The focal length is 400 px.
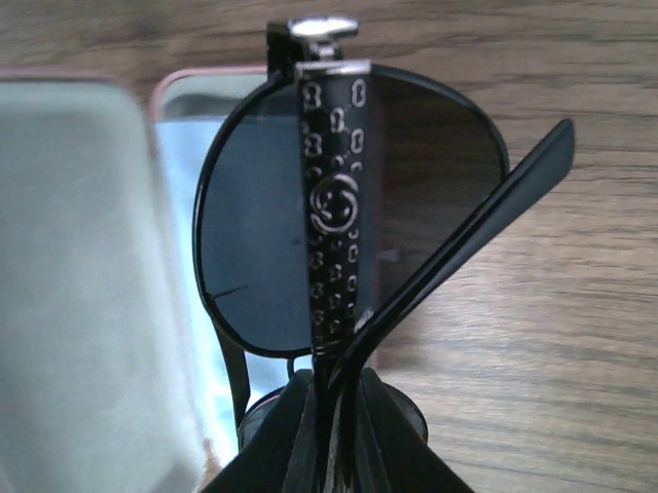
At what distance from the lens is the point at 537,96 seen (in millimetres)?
111

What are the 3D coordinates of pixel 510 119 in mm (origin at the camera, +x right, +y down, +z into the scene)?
(53, -36, 114)

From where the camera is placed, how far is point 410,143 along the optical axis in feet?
0.396

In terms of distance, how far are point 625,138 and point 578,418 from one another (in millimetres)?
102

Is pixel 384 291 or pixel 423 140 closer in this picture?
pixel 423 140

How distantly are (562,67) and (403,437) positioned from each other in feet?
0.342

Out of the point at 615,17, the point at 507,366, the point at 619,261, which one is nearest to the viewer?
the point at 615,17

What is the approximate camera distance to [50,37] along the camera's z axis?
131mm

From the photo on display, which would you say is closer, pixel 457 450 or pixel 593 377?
pixel 593 377

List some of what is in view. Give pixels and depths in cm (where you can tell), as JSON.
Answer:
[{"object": "open pink case", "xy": [82, 257]}, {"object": "sunglasses", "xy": [257, 236], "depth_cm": 11.4}]

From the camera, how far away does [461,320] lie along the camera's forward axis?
142 mm

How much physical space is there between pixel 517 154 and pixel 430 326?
0.213 ft

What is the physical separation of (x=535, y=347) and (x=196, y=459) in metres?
0.150

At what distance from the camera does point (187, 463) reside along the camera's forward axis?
0.581 ft

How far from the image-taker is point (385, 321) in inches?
3.90

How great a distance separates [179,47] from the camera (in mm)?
125

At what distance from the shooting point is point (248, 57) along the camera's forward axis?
12.2 centimetres

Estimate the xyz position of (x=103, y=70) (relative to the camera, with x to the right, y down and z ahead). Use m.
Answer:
(-0.074, -0.059, 0.132)
